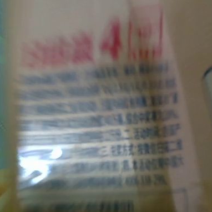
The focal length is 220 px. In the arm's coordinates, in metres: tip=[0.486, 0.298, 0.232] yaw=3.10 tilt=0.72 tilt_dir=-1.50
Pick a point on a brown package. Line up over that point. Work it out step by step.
Brown package: pixel (115, 94)
Going straight down, the gripper lands at: (134, 168)
Offset right in the picture ≈ 0.000 m
Offset up in the picture ≈ 0.022 m
Picture right, in the arm's axes = (cos(yaw), sin(yaw)) = (cos(3.10), sin(3.10)) = (-0.999, 0.042)
Picture up, in the arm's axes = (-sin(yaw), cos(yaw)) = (-0.042, -0.999)
Move = offset right × picture right + offset up × picture up = 0.000 × (-0.999, 0.042) + 0.022 × (-0.042, -0.999) = (-0.001, -0.022) m
New position = tip + move = (0.486, 0.298) + (-0.001, -0.022) = (0.485, 0.276) m
Length of the move = √((-0.001)² + (-0.022)²) = 0.022 m
Lined up already (within 0.02 m)? 0.022 ≥ 0.02, so no
